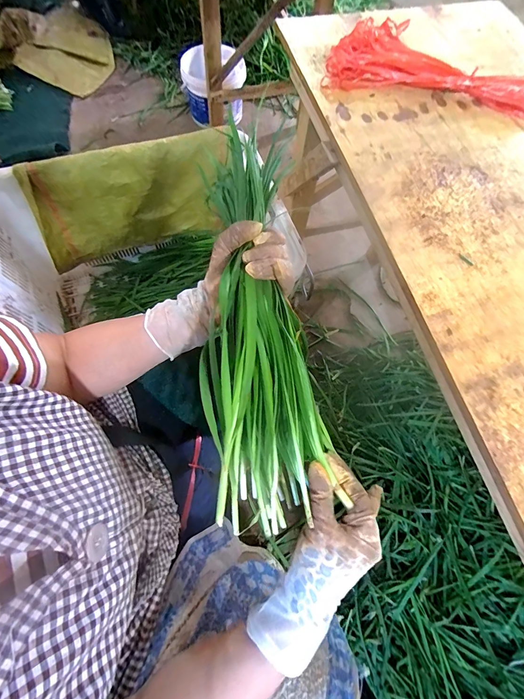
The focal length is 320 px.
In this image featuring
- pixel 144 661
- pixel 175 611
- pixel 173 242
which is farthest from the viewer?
pixel 173 242

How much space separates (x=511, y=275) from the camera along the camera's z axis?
1.242 feet

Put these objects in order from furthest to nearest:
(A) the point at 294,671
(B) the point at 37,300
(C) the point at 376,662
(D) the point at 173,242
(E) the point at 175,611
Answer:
(D) the point at 173,242
(B) the point at 37,300
(C) the point at 376,662
(E) the point at 175,611
(A) the point at 294,671

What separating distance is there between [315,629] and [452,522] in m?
0.59

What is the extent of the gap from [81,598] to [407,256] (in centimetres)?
44.4

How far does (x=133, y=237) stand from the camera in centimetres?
94.6

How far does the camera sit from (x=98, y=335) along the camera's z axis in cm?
36.9

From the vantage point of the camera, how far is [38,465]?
0.789 feet

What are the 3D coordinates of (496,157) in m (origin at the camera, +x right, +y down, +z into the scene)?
(0.331, -0.271, 0.448)

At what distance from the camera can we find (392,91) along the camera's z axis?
480 millimetres

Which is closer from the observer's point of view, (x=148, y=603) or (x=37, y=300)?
(x=148, y=603)

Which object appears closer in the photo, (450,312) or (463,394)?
(463,394)

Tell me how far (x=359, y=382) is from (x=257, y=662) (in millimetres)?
732

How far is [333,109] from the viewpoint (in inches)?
18.23

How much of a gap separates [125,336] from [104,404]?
0.13m

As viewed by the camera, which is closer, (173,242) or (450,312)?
(450,312)

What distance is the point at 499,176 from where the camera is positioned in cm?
43.6

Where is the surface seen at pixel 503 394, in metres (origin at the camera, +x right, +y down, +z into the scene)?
(0.245, 0.046, 0.325)

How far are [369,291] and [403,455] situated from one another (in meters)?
0.53

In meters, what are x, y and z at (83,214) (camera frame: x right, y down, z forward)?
(-0.467, -0.352, 0.824)

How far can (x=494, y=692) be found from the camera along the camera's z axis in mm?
613

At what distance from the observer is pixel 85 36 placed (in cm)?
145.1

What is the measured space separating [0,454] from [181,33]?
1.90 metres
